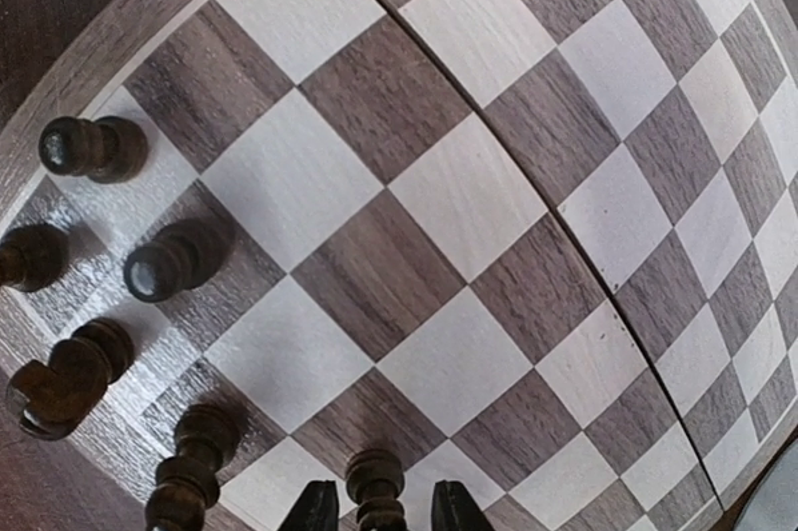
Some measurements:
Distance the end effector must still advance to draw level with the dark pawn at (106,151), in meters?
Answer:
Something like 0.017 meters.
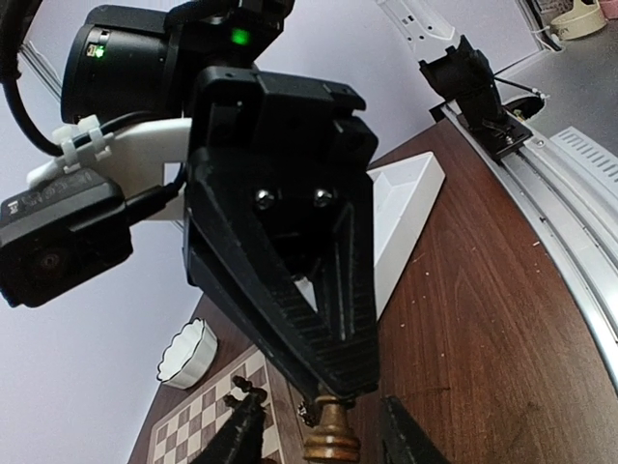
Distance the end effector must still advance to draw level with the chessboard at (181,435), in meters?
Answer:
Something like 0.156 meters.
